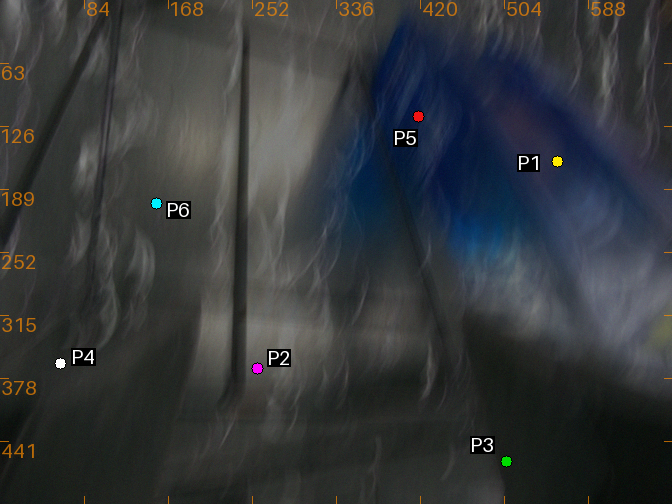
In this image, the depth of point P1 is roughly 213 millimetres.
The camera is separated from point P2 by 351 millimetres.
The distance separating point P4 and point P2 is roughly 269 millimetres.
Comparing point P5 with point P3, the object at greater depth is point P5.
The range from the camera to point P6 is 317 millimetres.
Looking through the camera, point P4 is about 90 millimetres away.
